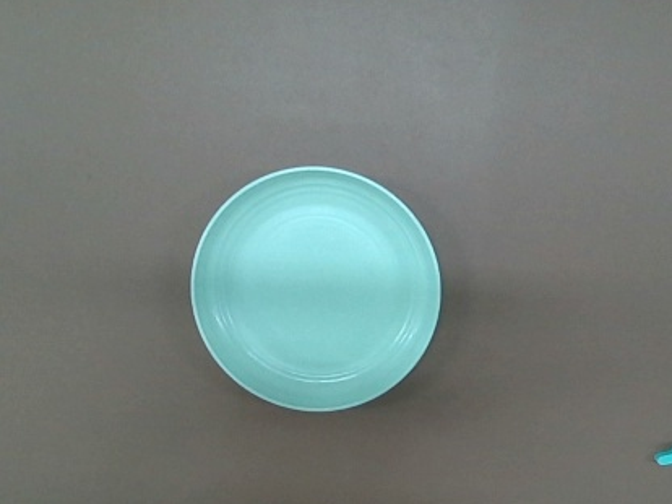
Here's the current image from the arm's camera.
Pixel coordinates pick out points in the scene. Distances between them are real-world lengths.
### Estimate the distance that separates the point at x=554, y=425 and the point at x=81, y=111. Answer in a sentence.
It's about 471 mm.

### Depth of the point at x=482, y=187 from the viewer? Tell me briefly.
Depth: 506 mm.

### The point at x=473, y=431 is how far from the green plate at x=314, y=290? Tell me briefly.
approx 186 mm

